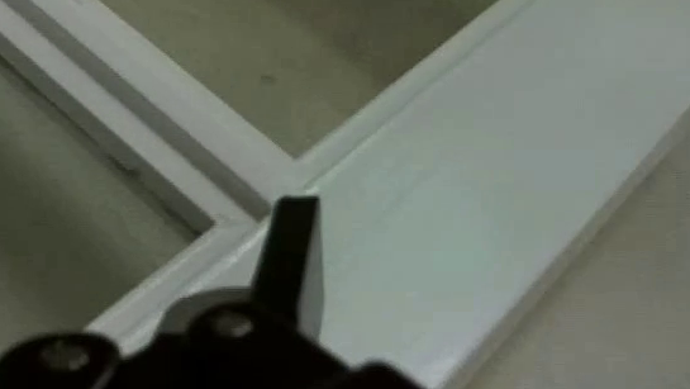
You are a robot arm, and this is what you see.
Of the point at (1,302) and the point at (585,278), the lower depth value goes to the point at (1,302).
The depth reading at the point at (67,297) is 268mm.
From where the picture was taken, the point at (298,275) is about 133mm away.
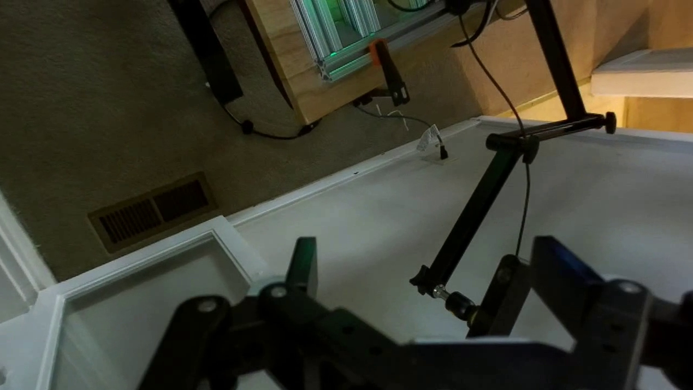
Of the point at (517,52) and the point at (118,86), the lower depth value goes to the point at (118,86).
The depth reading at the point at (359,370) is 80mm.
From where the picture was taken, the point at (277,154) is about 1398mm away.
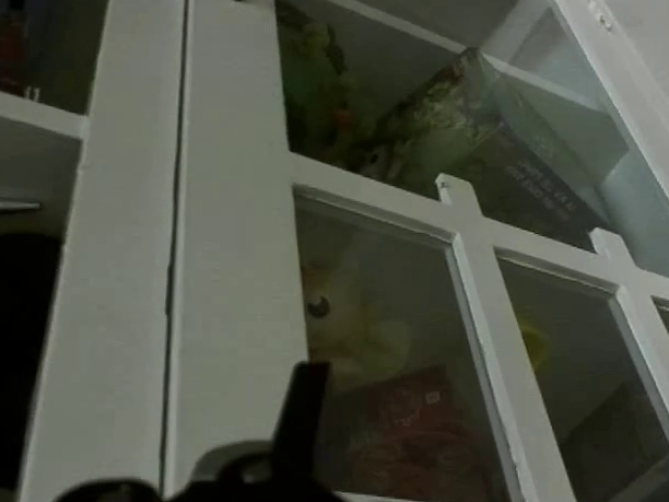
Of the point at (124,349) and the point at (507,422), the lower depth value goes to the point at (124,349).
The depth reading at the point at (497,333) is 409mm.
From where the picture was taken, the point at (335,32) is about 711mm away.
